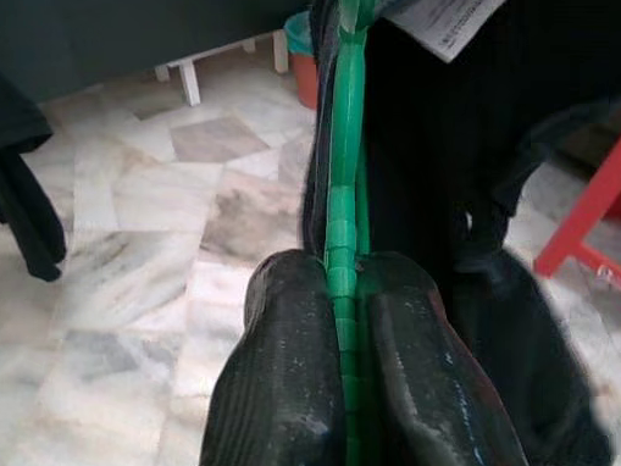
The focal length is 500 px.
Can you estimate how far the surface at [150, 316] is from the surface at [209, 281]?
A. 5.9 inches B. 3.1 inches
A. 5.9 inches
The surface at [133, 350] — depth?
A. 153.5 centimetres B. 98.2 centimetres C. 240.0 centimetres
B. 98.2 centimetres
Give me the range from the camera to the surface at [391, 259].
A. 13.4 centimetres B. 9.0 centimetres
B. 9.0 centimetres
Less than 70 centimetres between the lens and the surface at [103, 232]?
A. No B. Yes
A. No
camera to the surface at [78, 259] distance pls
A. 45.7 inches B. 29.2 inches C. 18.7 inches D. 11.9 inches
A. 45.7 inches
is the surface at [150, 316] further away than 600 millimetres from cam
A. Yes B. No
A. Yes
